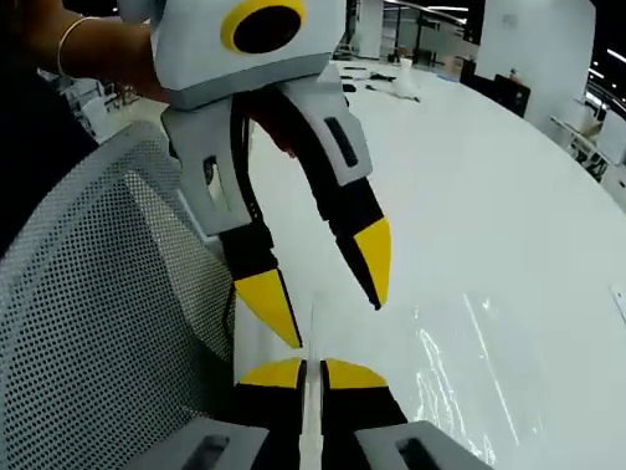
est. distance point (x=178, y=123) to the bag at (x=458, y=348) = 26.2cm.
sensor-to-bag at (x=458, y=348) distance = 19.4cm.
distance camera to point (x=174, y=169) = 22.1cm.
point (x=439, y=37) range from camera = 396.6cm.
